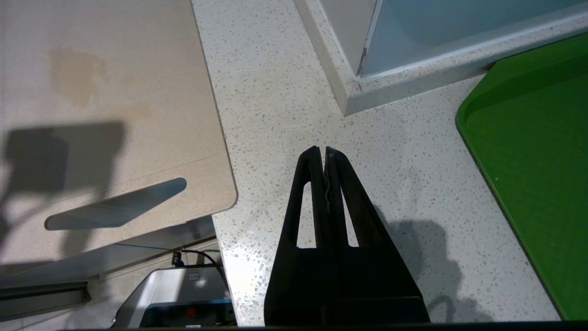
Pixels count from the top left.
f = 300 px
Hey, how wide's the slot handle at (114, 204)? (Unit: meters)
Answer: Roughly 0.032 m
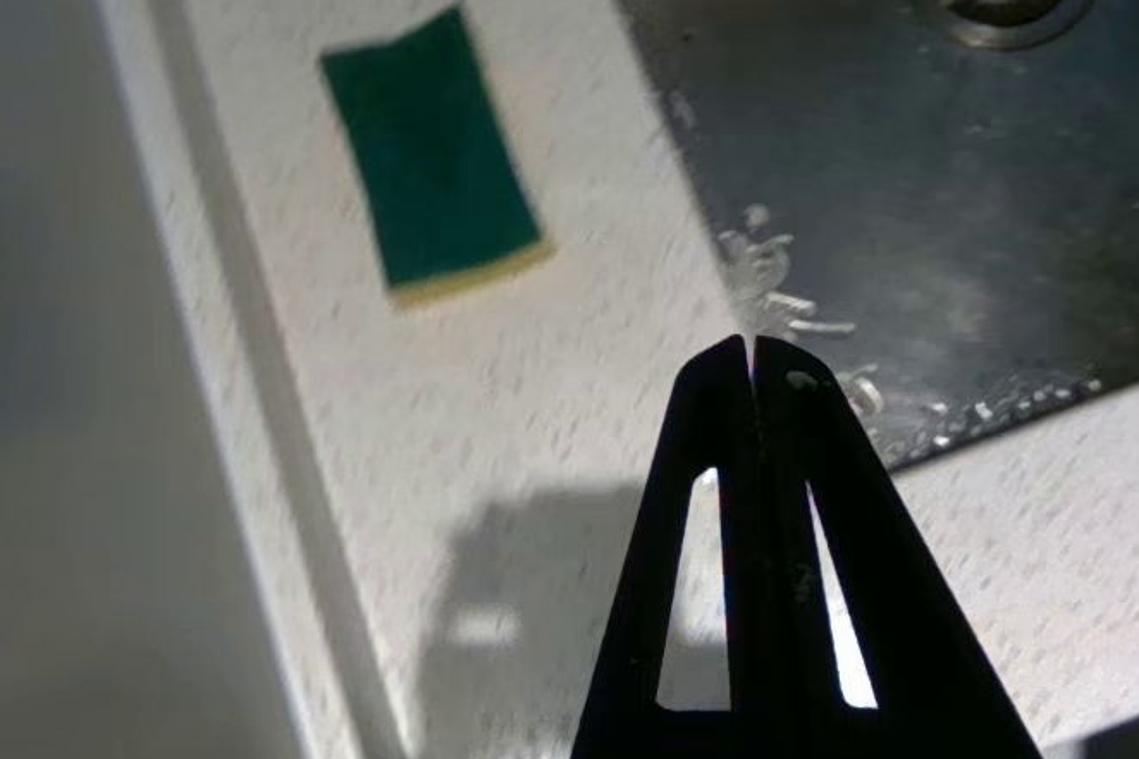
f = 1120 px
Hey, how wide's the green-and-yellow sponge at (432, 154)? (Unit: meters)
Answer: Roughly 0.057 m
